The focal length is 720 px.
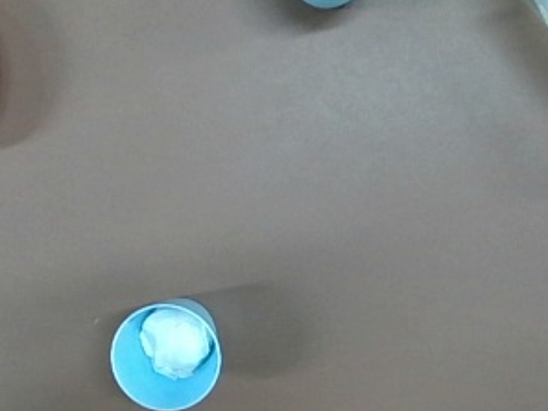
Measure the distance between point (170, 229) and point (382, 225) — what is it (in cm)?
16.4

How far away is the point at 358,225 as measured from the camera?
0.556 meters

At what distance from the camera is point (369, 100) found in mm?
551

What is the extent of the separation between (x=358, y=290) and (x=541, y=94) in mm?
197

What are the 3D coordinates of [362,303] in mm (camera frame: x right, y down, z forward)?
(69, 77, 560)

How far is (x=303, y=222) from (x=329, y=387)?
0.135m

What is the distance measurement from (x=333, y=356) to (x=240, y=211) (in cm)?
13.7

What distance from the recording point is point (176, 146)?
554 millimetres

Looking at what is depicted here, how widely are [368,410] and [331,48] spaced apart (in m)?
0.282

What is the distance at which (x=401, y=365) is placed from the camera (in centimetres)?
56.2

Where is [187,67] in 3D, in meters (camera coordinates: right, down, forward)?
(-0.066, -0.103, 0.551)

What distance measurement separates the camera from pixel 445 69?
0.549m

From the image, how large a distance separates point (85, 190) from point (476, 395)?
34.9 cm

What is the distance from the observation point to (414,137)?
0.552 meters

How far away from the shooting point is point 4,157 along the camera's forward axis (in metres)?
0.555

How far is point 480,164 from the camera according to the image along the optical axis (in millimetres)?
553

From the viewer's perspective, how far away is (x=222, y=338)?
563mm

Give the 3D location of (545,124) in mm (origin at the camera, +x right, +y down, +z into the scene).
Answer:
(201, -59, 551)
